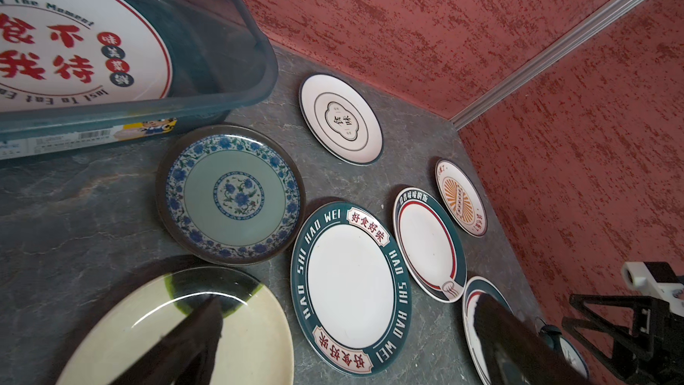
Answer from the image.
**Nearer to the end effector: the teal-rimmed plate @ [349, 279] or the cream plate @ [339, 117]?**
The teal-rimmed plate.

